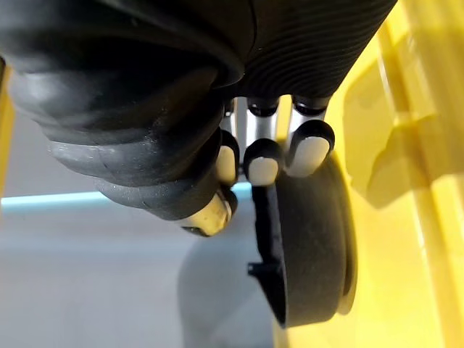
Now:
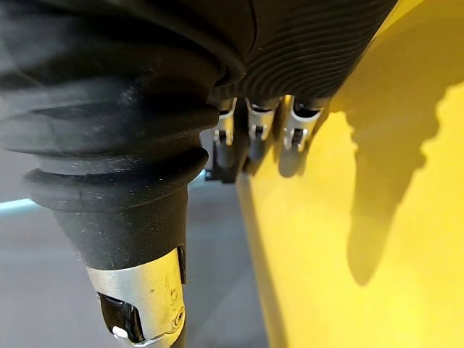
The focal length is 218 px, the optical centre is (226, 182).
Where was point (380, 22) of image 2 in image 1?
on the gripper
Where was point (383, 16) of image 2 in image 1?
on the gripper
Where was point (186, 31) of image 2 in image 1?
on the gripper
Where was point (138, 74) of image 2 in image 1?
on the gripper
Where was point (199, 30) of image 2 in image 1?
on the gripper
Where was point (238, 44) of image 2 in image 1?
on the gripper
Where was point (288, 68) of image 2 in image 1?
on the gripper
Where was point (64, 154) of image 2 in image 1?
on the gripper
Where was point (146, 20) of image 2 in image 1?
on the gripper
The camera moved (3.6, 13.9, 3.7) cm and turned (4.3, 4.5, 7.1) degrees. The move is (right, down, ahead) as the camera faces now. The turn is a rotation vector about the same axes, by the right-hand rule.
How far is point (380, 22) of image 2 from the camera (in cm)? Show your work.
Match in image 1: it moves with the camera, so can't triangulate
Depth by eye ≈ 6.3 cm
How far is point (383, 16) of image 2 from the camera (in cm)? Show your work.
Match in image 1: it moves with the camera, so can't triangulate
Depth by eye ≈ 6.0 cm
